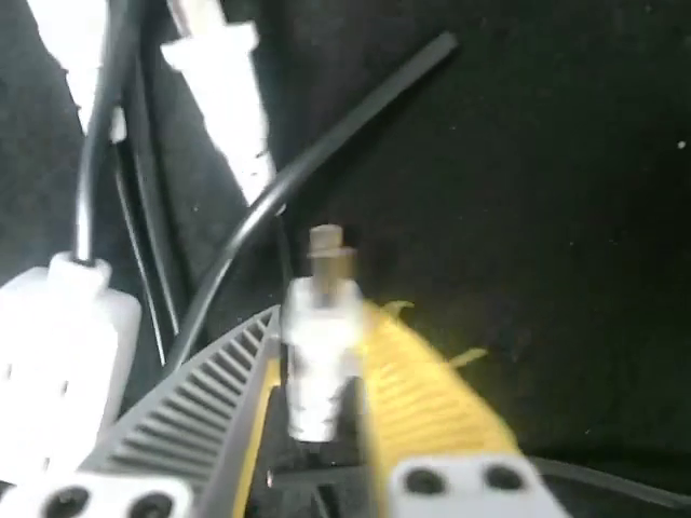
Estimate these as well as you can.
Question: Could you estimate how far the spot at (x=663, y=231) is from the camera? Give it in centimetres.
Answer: 11.5 centimetres

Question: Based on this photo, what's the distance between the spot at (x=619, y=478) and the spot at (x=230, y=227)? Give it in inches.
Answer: 4.9 inches

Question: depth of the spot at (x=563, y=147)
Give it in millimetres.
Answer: 110 millimetres

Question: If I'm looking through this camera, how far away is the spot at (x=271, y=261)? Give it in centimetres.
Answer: 12.0 centimetres

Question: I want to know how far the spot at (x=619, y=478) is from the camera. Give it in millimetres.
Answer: 135 millimetres

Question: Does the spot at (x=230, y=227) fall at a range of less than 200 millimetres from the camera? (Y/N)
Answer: Y

